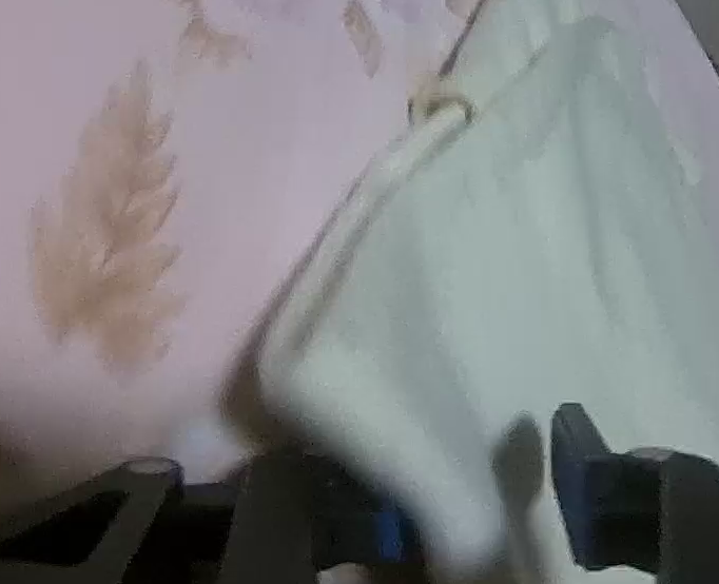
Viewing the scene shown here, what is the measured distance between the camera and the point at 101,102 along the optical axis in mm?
111

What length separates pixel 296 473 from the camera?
0.105 meters

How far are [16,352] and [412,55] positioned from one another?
0.408 ft

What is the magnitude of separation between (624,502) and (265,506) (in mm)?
52

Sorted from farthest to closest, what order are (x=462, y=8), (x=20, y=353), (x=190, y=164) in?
(x=462, y=8) → (x=190, y=164) → (x=20, y=353)

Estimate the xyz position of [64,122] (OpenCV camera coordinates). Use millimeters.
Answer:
(-43, -23, 105)

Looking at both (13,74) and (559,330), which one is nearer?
(13,74)

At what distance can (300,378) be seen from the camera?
11.8 centimetres

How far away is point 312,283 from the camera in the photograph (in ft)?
0.434

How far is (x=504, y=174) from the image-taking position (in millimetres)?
188

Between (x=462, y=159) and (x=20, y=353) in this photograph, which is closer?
(x=20, y=353)

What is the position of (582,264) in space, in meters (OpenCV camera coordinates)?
(0.058, -0.007, 0.200)

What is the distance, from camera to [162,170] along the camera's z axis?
0.116m

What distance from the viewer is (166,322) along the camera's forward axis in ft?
0.358

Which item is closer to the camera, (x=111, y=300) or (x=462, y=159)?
(x=111, y=300)

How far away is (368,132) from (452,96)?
0.038 m

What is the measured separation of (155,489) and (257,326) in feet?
0.115

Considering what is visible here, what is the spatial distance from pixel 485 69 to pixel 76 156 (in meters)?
0.130

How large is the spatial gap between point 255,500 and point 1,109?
0.062 meters

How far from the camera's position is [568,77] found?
232mm

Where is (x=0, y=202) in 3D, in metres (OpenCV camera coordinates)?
(-0.047, -0.011, 0.094)

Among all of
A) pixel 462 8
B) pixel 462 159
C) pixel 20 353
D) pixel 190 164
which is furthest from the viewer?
pixel 462 8

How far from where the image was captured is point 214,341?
11.5 cm
